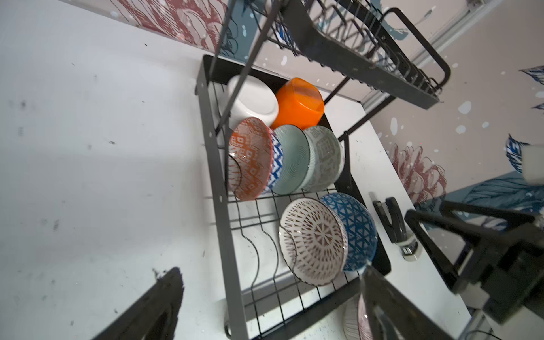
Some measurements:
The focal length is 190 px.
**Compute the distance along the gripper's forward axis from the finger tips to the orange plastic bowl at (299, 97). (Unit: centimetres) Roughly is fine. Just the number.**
33

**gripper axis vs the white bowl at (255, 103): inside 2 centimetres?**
No.

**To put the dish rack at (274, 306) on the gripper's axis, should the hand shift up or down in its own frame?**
down

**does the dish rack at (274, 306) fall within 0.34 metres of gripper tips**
Yes.

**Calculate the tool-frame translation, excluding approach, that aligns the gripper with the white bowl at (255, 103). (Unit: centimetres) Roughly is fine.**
left 2 and up 3

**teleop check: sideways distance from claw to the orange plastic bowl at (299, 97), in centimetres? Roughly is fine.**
right 6

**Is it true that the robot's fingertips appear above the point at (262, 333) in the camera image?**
Yes.

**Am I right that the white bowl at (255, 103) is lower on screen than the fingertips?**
No.

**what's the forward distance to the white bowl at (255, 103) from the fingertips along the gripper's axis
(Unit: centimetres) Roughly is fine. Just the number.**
29

